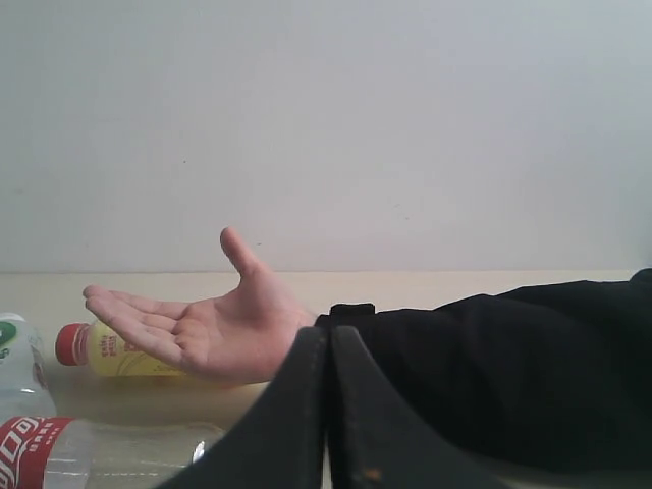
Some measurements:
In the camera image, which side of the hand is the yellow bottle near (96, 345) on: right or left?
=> Left
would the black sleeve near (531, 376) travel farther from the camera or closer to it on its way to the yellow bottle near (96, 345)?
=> Farther
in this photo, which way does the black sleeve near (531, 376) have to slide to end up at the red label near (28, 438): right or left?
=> Left
